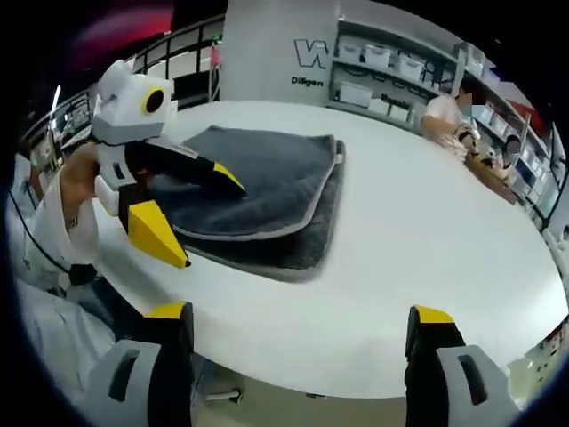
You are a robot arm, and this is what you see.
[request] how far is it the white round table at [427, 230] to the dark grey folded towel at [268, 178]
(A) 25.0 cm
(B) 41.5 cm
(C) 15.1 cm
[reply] (A)
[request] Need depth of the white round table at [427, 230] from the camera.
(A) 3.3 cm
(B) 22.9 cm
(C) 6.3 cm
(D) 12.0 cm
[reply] (B)
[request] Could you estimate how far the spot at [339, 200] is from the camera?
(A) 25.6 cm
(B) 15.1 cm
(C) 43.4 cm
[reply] (A)
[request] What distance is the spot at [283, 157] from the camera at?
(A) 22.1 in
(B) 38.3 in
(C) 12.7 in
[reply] (C)
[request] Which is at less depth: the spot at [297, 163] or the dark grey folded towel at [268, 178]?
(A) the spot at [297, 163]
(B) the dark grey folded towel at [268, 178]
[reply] (B)
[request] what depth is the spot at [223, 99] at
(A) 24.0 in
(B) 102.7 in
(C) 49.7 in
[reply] (B)
